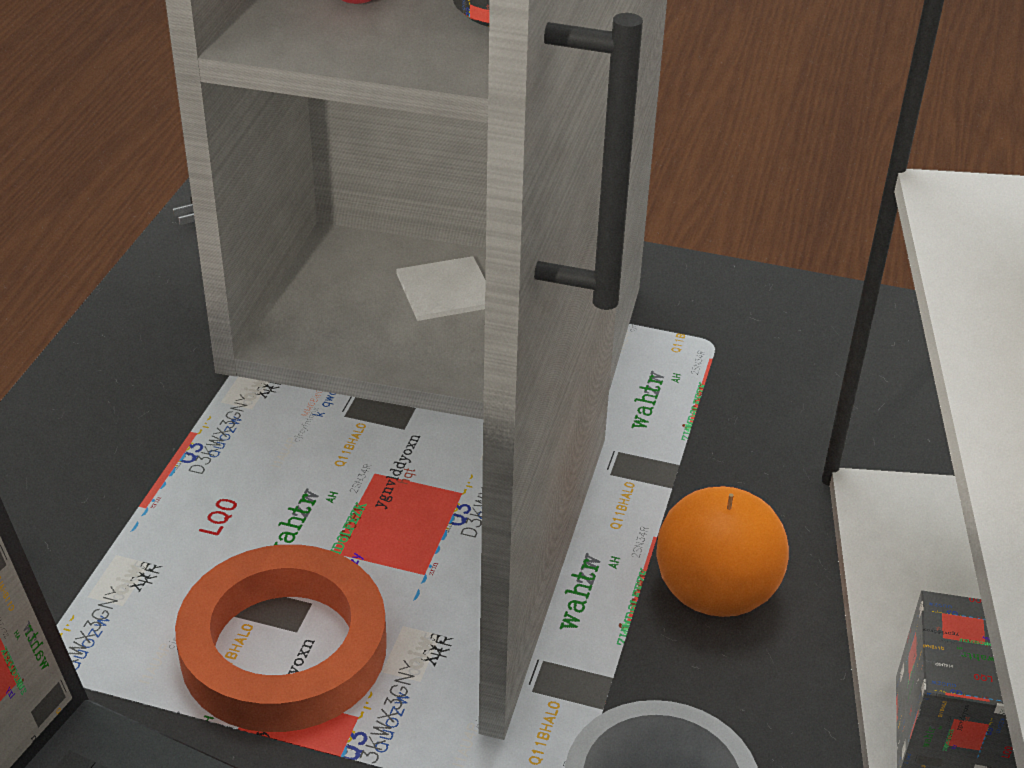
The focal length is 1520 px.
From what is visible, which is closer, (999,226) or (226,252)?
(999,226)

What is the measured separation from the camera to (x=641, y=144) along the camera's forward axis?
950 millimetres

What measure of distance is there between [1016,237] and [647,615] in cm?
28.9

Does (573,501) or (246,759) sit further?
(573,501)

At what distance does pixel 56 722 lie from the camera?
77.7 centimetres

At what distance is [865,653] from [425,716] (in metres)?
0.243

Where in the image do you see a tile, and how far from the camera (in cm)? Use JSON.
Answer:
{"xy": [443, 287], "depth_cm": 106.4}

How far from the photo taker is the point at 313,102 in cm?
106.4

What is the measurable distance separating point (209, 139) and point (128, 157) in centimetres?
161.1

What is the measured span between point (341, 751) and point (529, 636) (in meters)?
0.115

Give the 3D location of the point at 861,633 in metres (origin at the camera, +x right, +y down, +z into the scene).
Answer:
(0.194, 0.138, 0.842)

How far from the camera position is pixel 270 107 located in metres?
0.992

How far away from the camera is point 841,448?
3.047 feet

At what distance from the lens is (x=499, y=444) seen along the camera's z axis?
2.162ft

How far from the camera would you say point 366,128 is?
1068 mm

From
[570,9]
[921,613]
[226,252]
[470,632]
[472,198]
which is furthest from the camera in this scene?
[472,198]

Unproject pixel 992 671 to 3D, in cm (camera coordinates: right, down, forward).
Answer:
(23.2, 13.9, 73.3)

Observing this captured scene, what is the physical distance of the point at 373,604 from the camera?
833mm
